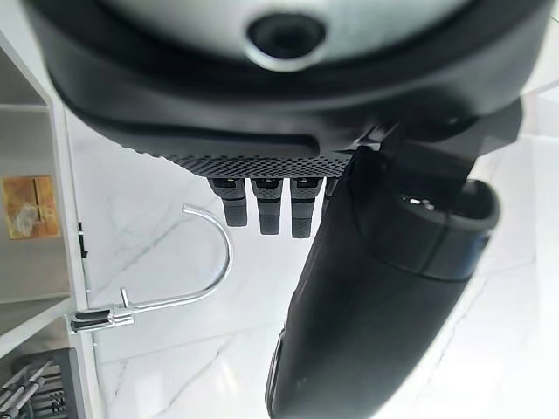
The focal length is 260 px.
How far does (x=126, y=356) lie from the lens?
0.610 metres

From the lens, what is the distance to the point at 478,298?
35.55 inches

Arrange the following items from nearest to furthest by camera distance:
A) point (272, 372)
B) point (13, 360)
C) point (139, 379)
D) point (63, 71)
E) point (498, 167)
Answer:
point (63, 71)
point (272, 372)
point (13, 360)
point (139, 379)
point (498, 167)

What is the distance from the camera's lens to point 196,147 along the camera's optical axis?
0.225 ft

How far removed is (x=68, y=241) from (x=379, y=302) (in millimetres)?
624

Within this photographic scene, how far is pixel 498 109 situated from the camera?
57mm

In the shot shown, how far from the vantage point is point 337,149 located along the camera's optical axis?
6.9 centimetres

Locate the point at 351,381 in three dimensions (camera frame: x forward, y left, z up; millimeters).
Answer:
(76, -17, -46)

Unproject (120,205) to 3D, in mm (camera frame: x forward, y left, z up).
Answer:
(613, 394, 32)

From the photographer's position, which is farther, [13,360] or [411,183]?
[13,360]

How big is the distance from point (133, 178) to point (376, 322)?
69.0 centimetres

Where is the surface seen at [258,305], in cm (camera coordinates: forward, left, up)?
(73.3, 9.1, -23.8)

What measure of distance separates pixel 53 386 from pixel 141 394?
0.799 feet

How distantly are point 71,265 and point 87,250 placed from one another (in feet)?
0.281

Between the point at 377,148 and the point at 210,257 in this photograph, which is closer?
the point at 377,148

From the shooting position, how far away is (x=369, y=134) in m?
0.063

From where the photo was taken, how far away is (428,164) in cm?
6.2

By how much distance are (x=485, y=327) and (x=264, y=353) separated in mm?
770

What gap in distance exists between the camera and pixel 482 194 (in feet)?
0.199

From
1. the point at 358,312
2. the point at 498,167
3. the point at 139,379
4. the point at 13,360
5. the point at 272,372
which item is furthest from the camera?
the point at 498,167

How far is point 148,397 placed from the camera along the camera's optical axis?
2.061ft

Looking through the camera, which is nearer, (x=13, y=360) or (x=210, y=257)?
(x=13, y=360)

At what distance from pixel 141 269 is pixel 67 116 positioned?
360mm
